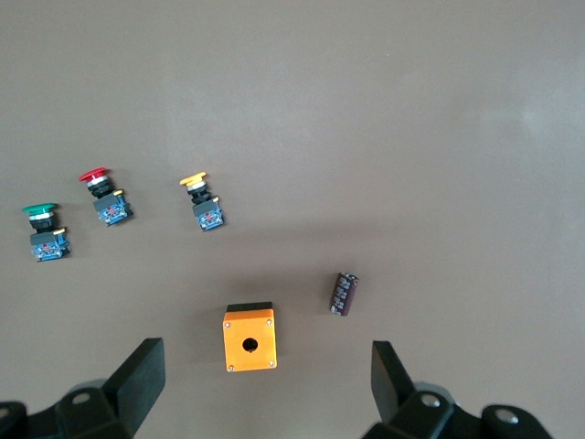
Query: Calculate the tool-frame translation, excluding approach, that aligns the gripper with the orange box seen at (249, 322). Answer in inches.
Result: 2.0 inches to the left / 4.8 inches down
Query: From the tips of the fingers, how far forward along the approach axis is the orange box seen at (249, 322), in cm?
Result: around 32.3 centimetres
